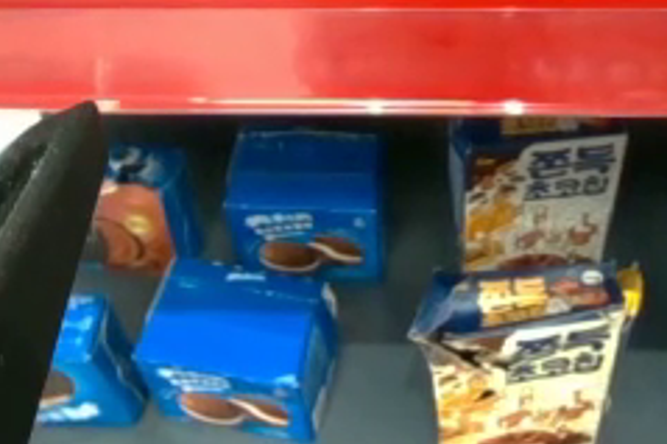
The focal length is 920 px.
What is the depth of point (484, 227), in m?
0.604
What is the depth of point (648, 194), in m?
0.674
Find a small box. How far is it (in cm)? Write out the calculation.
Location: (235, 356)
Edges: (221, 424), (254, 271)
Size in the image = √((254 − 221)² + (424 − 271)²) = 157 px
Real size ≈ 9.6 cm
Depth = focal length × real size ÷ size in the image = 920 × 9.6 ÷ 157 = 56.3 cm
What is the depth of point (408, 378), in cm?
59.7
